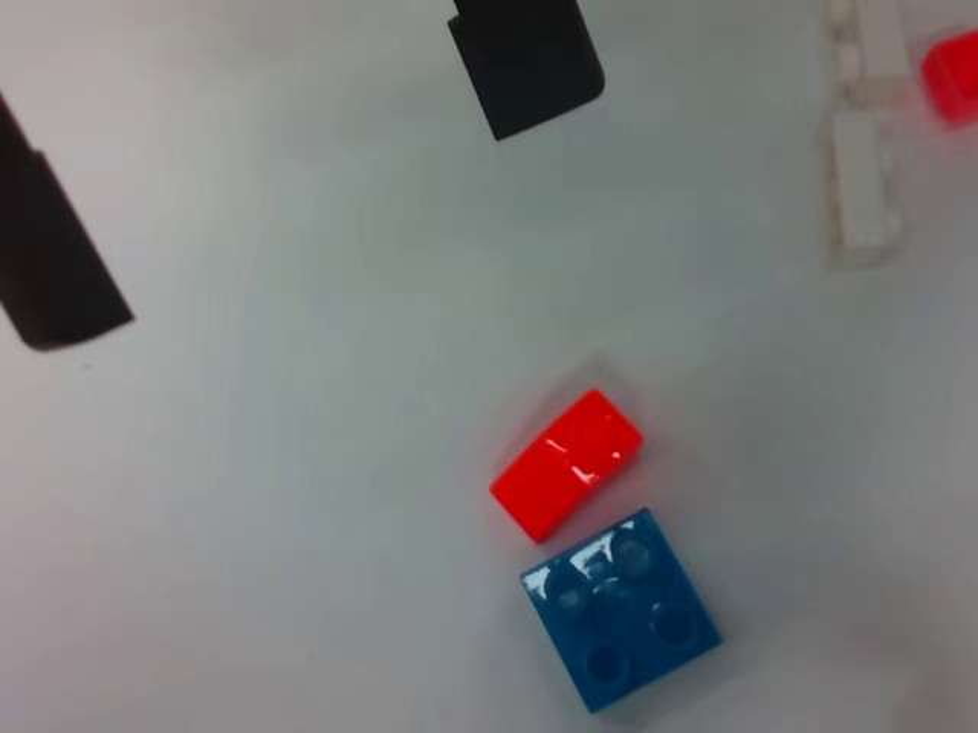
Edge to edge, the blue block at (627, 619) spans 3.0 centimetres.
